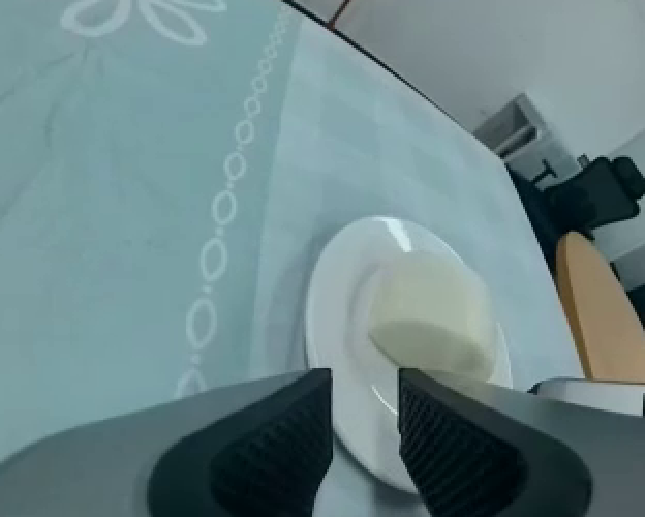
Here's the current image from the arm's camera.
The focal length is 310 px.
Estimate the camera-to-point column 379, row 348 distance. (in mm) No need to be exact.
about 150 millimetres
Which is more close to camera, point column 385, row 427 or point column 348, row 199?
point column 385, row 427
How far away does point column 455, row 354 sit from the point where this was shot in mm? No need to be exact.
about 145 millimetres
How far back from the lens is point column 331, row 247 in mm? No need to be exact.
about 152 millimetres
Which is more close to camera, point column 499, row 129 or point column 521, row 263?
point column 521, row 263
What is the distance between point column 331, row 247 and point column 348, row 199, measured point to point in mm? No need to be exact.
about 48 millimetres
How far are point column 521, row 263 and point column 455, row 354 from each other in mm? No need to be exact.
about 217 millimetres
